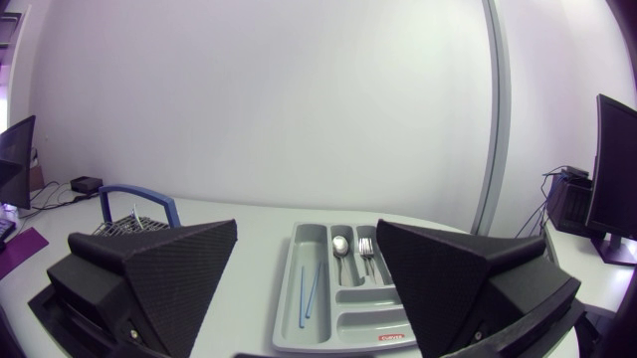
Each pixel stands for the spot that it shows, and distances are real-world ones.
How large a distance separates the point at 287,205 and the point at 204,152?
374 millimetres

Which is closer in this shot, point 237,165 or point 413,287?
point 413,287

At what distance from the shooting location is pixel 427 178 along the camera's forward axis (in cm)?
78.0

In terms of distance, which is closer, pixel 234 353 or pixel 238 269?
pixel 234 353

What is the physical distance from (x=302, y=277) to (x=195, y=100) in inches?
28.04

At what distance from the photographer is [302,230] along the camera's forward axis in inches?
22.26

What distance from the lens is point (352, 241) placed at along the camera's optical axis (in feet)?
1.707

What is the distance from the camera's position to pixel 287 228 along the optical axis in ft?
2.167

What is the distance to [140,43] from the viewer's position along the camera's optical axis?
0.696 metres

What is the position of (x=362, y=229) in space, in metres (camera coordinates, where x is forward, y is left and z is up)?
(0.561, -0.139, -0.160)

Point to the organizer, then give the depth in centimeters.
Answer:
(298, 333), 29.0 centimeters

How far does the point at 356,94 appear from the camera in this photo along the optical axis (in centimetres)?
72.8

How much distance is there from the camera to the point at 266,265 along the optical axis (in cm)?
47.6

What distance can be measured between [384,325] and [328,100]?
0.661 metres

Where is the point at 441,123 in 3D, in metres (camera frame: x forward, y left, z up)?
(0.731, -0.493, 0.164)

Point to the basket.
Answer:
(130, 215)

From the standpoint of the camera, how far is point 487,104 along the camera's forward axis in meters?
0.698

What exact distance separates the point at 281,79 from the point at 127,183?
2.919ft

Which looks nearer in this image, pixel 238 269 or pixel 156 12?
pixel 238 269
